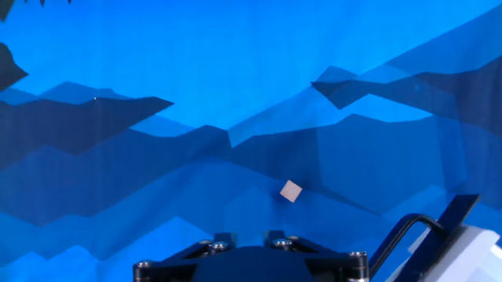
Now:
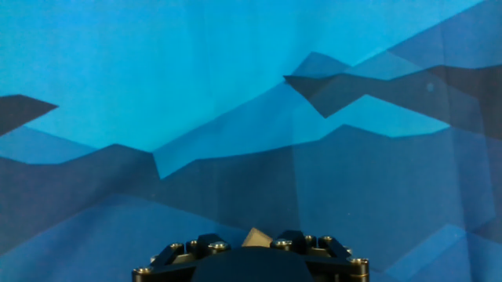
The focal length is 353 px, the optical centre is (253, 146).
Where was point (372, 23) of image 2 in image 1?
[372, 45]
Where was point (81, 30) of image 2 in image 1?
[188, 57]
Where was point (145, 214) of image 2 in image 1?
[222, 169]
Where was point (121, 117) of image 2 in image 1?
[209, 109]
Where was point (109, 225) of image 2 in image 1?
[200, 174]
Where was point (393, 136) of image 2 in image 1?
[389, 121]
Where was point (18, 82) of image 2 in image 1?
[152, 88]
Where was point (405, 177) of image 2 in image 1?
[399, 150]
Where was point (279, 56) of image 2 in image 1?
[309, 69]
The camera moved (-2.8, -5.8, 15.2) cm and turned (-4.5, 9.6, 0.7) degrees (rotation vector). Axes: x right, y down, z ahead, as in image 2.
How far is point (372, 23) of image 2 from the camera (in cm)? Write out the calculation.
Same point in image 1: (372, 45)
Lens distortion: small
With the camera's turn undone = (372, 45) rotated by (4.5, -9.6, -0.7) degrees = (310, 18)
Shift in x = 310 - 372 = -62 px
Pixels from centre = 310 - 253 = 57 px
Depth = (focal length * move right - pixels from centre * move ahead) / shift = (353 * (-2.8) - 57 * 15.2) / (-62) = (-988.4 - 866.4) / (-62) = -1854.8 / (-62) = 29.9 cm
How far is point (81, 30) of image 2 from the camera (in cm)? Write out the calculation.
Same point in image 1: (188, 57)
Lens distortion: small
With the camera's turn undone = (188, 57) rotated by (4.5, -9.6, -0.7) degrees = (120, 23)
Shift in x = 120 - 81 = 39 px
Pixels from centre = 120 - 253 = -133 px
Depth = (focal length * move right - pixels from centre * move ahead) / shift = (353 * (-2.8) - (-133) * 15.2) / 39 = (-988.4 - (-2021.6)) / 39 = 1033.2 / 39 = 26.5 cm
